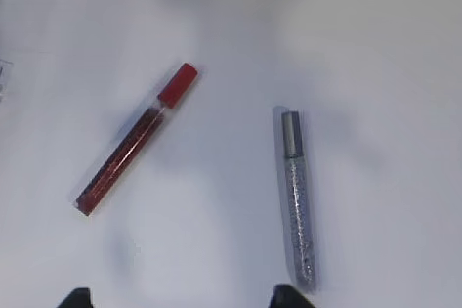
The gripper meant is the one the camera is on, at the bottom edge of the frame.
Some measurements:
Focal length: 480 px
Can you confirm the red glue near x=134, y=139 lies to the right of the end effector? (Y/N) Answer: N
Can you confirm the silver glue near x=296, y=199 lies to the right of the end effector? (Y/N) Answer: Y
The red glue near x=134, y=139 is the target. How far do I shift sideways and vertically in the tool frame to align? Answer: 27 millimeters to the left, 29 millimeters down
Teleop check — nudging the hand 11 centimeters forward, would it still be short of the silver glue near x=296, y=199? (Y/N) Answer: Y
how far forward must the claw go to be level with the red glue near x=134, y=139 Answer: 228 millimeters
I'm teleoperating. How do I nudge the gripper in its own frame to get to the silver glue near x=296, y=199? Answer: 87 millimeters to the right, 68 millimeters down, 207 millimeters forward
